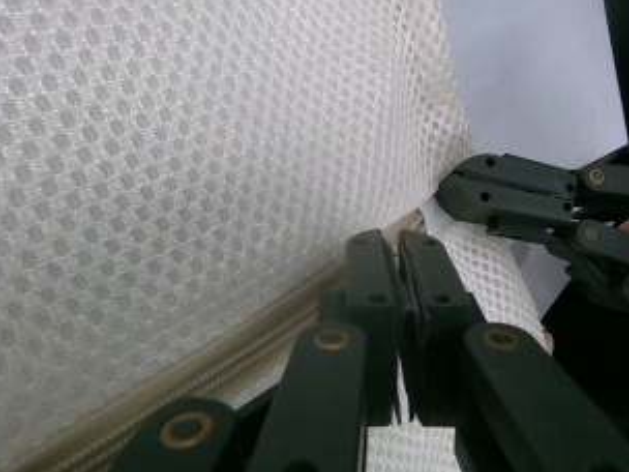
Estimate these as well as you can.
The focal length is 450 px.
From the camera's viewpoint, is the surface at (433, 288) closer in than the surface at (230, 32)? Answer yes or no.
Yes.
which one is more distant the surface at (435, 166) or the surface at (19, 239)
surface at (435, 166)
Kindly provide the distance between the surface at (433, 288) and the surface at (594, 261). Measure in millimetres. Just the number.
91
